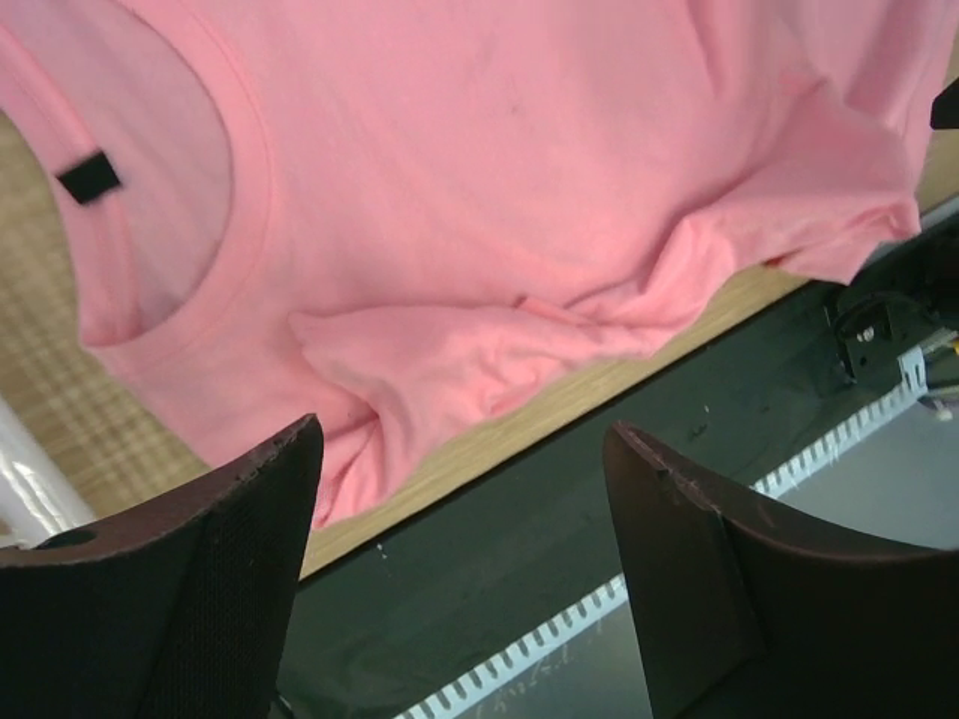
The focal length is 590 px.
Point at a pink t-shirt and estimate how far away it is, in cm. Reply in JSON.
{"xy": [495, 180], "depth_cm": 30.4}
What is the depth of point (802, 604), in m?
0.062
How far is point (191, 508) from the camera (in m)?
0.091
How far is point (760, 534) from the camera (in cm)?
7.6
